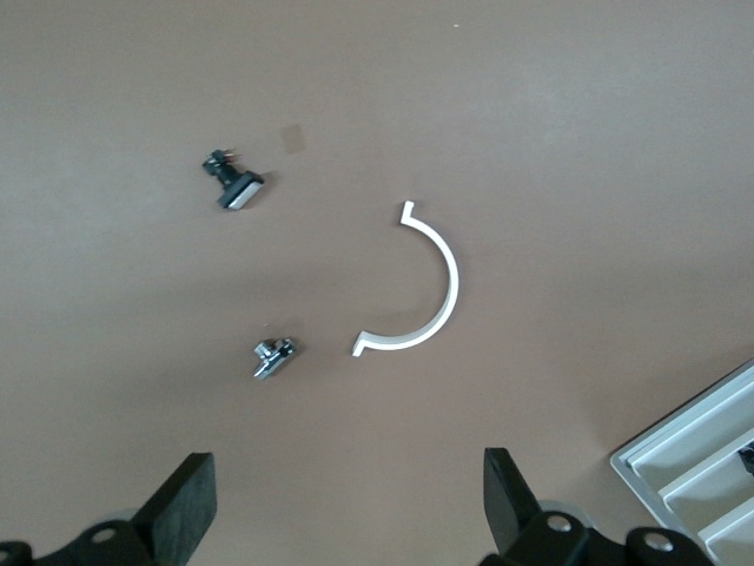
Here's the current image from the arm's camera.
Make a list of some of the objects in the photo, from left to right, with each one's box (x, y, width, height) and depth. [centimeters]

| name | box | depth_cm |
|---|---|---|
| black plastic connector | [203, 150, 62, 60] | 50.3 |
| white curved plastic part | [352, 200, 107, 157] | 55.3 |

